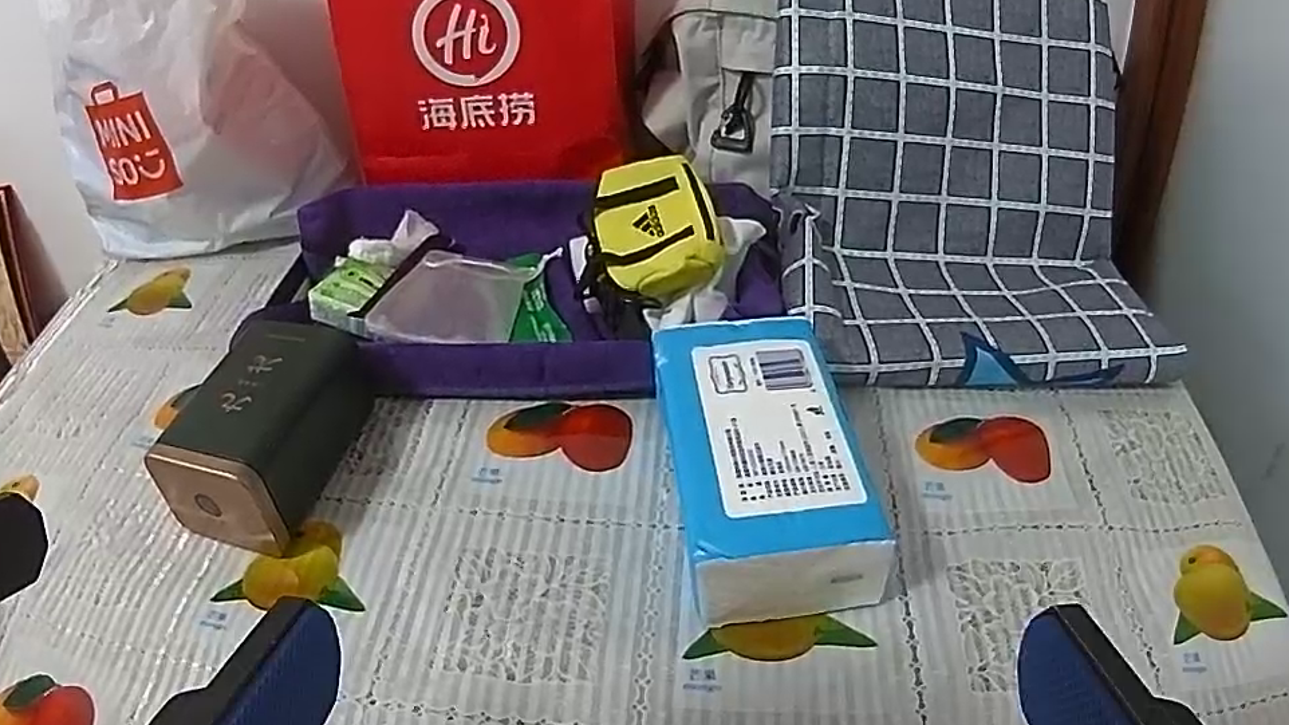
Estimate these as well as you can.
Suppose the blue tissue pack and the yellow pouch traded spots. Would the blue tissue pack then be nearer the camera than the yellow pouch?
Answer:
no
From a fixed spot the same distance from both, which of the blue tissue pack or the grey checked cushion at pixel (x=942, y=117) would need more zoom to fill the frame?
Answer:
the blue tissue pack
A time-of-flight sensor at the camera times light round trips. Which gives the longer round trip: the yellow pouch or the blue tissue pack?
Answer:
the yellow pouch
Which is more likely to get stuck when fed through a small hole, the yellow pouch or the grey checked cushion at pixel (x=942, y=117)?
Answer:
the grey checked cushion
